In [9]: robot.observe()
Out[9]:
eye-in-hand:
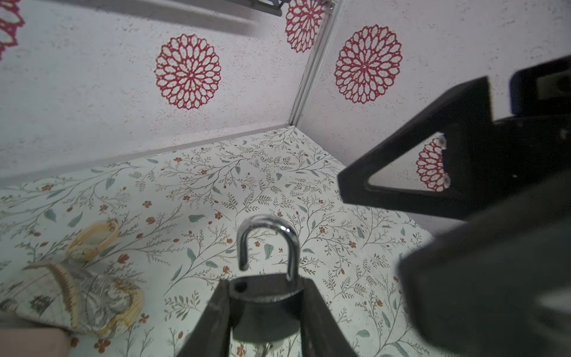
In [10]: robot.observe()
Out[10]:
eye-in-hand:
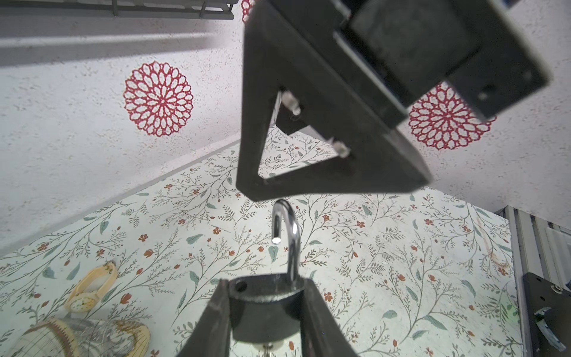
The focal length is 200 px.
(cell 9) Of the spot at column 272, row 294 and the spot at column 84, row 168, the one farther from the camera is the spot at column 84, row 168.
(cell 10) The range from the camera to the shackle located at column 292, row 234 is 9 cm.
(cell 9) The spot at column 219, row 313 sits 7 cm from the camera.
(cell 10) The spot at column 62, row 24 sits 34 cm from the camera.
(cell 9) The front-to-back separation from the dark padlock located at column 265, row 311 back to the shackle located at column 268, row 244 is 33 cm.
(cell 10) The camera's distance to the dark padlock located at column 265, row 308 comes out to 8 cm.
